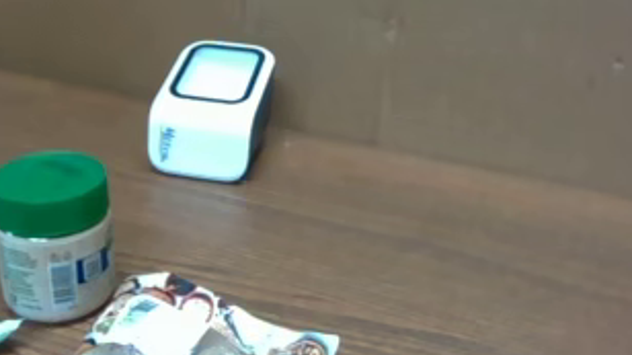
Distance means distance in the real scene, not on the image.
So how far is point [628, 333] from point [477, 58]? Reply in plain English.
roughly 26.7 centimeters
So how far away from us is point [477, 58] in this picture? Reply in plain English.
59.2 centimeters or so.
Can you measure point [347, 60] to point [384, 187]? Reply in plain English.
roughly 13.7 centimeters
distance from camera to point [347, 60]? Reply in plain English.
63.6 centimeters from the camera.
